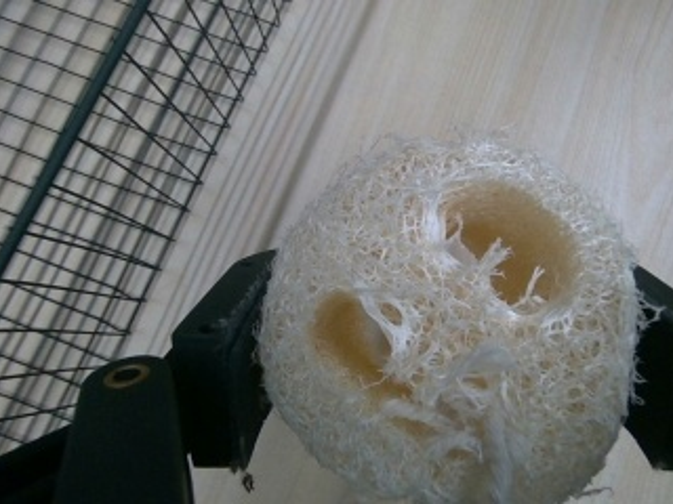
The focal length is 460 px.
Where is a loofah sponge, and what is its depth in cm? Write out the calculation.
Pixel: (451, 311)
Opposite edges: (263, 321), (638, 321)
Size in pixels = 638 - 263 = 375 px
Physical size: about 5.9 cm
Depth = focal length * physical size / size in pixels = 460 * 5.9 / 375 = 7.2 cm
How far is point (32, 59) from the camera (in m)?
0.200
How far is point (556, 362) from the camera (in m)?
0.067
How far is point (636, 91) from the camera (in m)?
0.203
